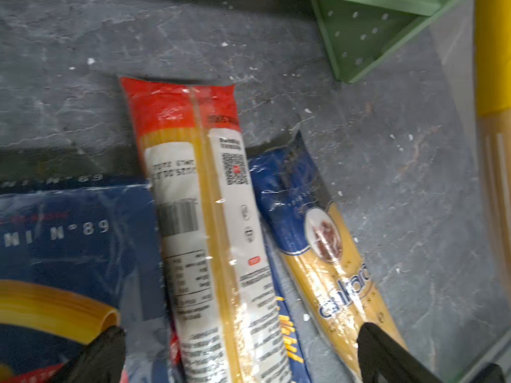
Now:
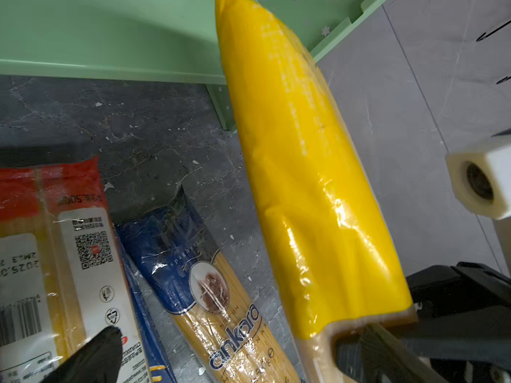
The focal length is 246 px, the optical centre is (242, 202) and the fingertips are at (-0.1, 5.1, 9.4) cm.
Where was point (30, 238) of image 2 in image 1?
[189, 147]
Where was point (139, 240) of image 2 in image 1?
[260, 176]
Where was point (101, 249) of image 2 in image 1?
[240, 170]
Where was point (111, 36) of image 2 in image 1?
out of view
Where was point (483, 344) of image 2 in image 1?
out of view
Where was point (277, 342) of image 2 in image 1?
[386, 308]
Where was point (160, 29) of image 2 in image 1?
out of view
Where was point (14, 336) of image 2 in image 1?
[178, 229]
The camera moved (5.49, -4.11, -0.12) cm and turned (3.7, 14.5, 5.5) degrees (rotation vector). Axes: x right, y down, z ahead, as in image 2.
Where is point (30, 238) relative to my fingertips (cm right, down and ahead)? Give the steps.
Same point in image 1: (189, 147)
Lens distortion: small
With the camera's turn undone = (189, 147) rotated by (-3.7, -14.5, -5.5) degrees = (115, 168)
Disparity in x = 115 − 30 = 85 px
Pixels from centre = 115 − 242 = -127 px
Depth = (focal length × move right − pixels from centre × move ahead) ÷ disparity = (246 × 5.49 − (-127) × (-0.12)) ÷ 85 = (1350.54 − 15.24) ÷ 85 = 1335.3 ÷ 85 = 15.7 cm
Right of the camera = (x − centre x) × depth ÷ focal length = (30 − 242) × 15.7 ÷ 246 = -13.5 cm
Down from the camera = (y − centre y) × depth ÷ focal length = (238 − 202) × 15.7 ÷ 246 = 2.3 cm
From the fingertips = (right, down, depth) − fingertips = (-13.5, 2.3, 15.7) − (-0.1, 5.1, 9.4) = (-13.4, -2.8, 6.3) cm
Would closing now pinch that exact spot? no
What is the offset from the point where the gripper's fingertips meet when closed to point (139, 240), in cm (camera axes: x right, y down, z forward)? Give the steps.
Same point in image 1: (260, 176)
Lens distortion: small
With the camera's turn undone = (260, 176) rotated by (-3.7, -14.5, -5.5) degrees = (196, 193)
Disparity in x = 196 − 139 = 57 px
Pixels from centre = 196 − 242 = -46 px
Depth = (focal length × move right − pixels from centre × move ahead) ÷ disparity = (246 × 5.49 − (-46) × (-0.12)) ÷ 57 = (1350.54 − 5.52) ÷ 57 = 1345.02 ÷ 57 = 23.6 cm
Right of the camera ≈ -9.9 cm
Down from the camera ≈ 3.4 cm
From the fingertips = (right, down, depth) − fingertips = (-9.9, 3.4, 23.6) − (-0.1, 5.1, 9.4) = (-9.8, -1.7, 14.2) cm
Would closing now pinch that exact spot? no
